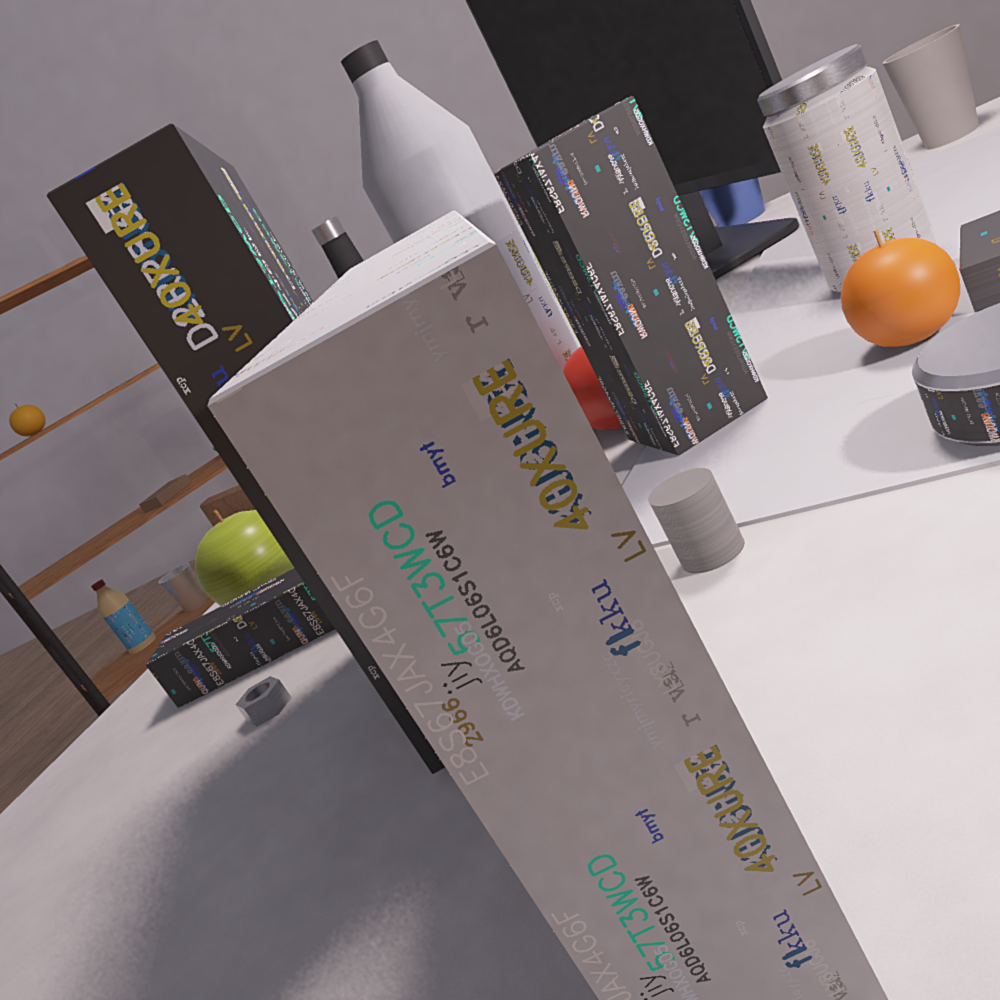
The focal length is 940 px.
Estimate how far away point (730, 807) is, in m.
0.193
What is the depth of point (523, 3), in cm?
103.9
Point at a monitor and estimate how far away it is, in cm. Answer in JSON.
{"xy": [671, 80], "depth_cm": 84.3}
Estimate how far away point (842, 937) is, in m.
0.206
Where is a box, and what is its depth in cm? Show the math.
Pixel: (633, 280)
Endpoints: (562, 133), (712, 433)
Apparent size = sqrt((712 - 562)^2 + (433 - 133)^2) = 335 px
True size ≈ 19.5 cm
Depth = focal length * true size / apparent size = 940 * 19.5 / 335 = 54.7 cm
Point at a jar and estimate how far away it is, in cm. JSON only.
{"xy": [843, 160], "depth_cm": 62.5}
